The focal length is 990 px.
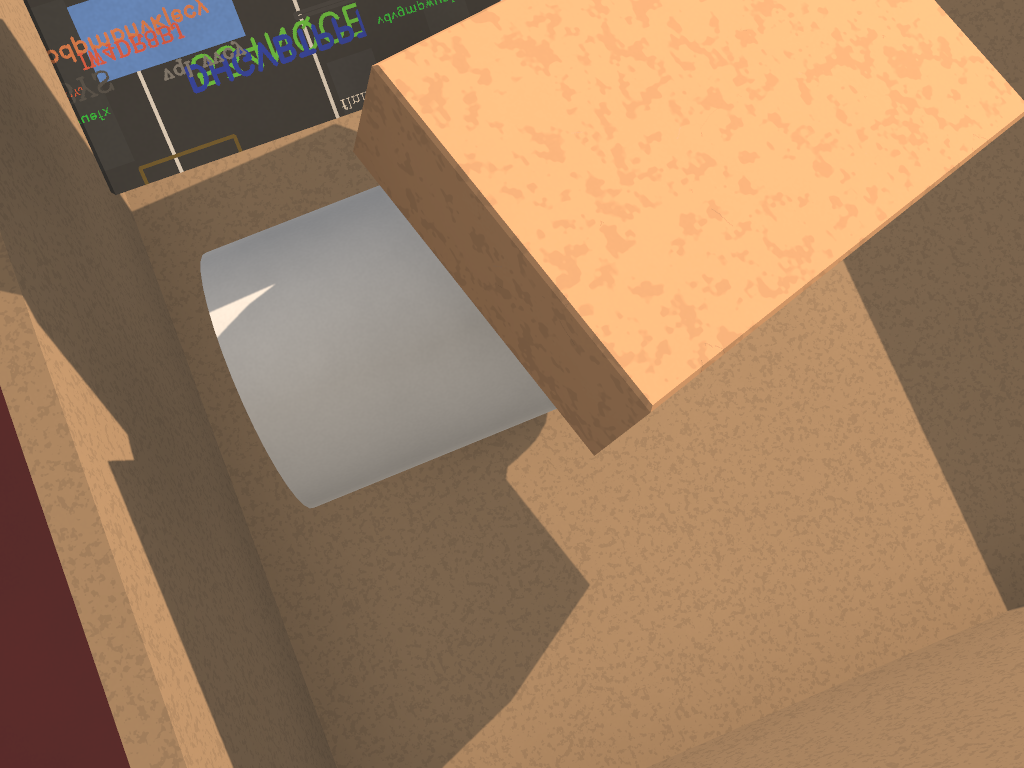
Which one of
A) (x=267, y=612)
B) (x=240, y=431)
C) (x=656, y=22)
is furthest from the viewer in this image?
(x=240, y=431)

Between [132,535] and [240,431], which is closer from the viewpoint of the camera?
[132,535]

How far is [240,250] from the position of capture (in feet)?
0.788

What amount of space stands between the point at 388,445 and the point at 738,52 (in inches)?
4.67

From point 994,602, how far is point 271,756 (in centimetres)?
22.8

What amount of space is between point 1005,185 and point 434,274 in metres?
0.222

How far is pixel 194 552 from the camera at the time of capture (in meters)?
0.257

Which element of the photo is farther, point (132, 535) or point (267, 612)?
point (267, 612)

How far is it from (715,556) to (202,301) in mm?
189

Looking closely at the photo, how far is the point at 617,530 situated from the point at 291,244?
0.480ft

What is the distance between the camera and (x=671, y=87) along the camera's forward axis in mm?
202

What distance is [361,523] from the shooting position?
321mm

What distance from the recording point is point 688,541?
0.321m

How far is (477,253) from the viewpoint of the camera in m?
0.194

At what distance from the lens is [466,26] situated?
0.193 metres

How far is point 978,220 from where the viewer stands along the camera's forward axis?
1.106 feet

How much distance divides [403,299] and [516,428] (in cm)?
10.8

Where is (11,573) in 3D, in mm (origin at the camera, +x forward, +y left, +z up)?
(321, 162, -61)

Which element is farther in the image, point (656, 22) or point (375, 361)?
point (375, 361)

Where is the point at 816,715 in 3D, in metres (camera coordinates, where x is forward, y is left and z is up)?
(0.293, -0.090, -0.098)

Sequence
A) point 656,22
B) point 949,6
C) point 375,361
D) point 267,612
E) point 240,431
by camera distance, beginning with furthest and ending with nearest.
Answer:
point 949,6, point 240,431, point 267,612, point 375,361, point 656,22

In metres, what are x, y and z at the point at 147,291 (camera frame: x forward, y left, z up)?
(0.314, 0.116, 0.029)

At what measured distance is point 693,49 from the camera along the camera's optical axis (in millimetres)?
207
